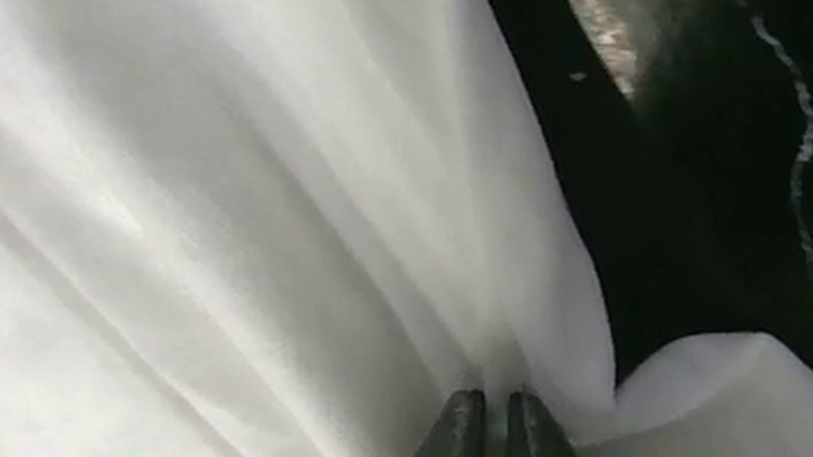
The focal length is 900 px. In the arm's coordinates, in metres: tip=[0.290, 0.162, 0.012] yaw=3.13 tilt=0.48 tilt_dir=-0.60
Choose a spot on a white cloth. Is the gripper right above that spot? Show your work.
White cloth: pixel (161, 196)
Spot straight below the gripper: (494, 416)
Offset right in the image ≈ -0.056 m
Offset up in the image ≈ 0.032 m
Image right, in the arm's axes = (cos(yaw), sin(yaw)) = (cos(3.13), sin(3.13)) = (-1.000, 0.012)
Image up, in the arm's axes = (-sin(yaw), cos(yaw)) = (-0.012, -1.000)
Move = offset right × image right + offset up × image up = -0.056 × (-1.000, 0.012) + 0.032 × (-0.012, -1.000) = (0.056, -0.033) m
Goal = tip + move = (0.290, 0.162) + (0.056, -0.033) = (0.346, 0.129) m
Length of the move = √(0.056² + (-0.033)²) = 0.065 m
Lined up (within 0.02 m)? 0.065 ≥ 0.02, so no
